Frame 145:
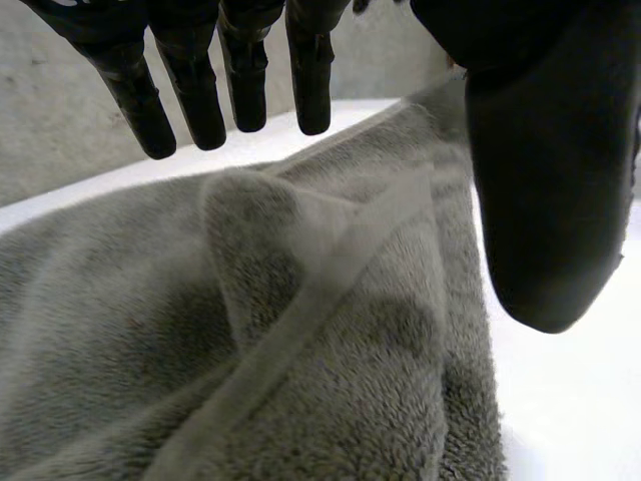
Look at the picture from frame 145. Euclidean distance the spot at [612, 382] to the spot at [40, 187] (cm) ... 68.2
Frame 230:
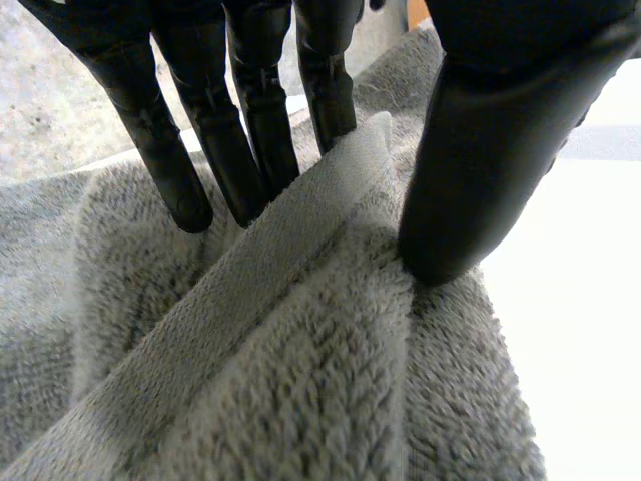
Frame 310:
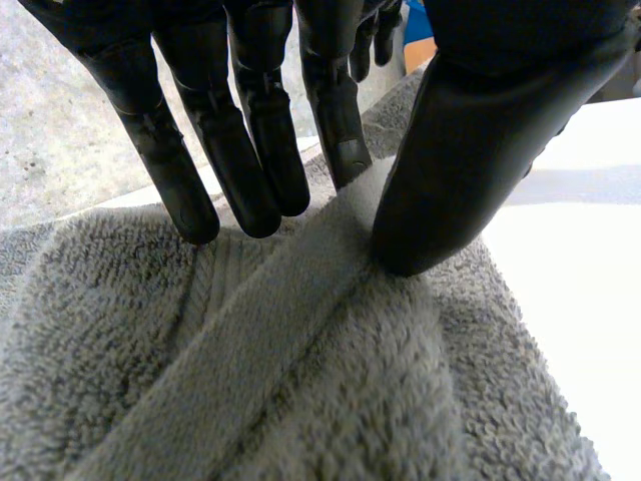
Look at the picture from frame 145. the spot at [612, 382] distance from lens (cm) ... 17.7
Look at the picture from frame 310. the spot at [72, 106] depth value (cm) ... 54.7
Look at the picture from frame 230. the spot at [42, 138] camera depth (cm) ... 53.9
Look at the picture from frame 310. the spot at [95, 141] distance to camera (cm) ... 57.4
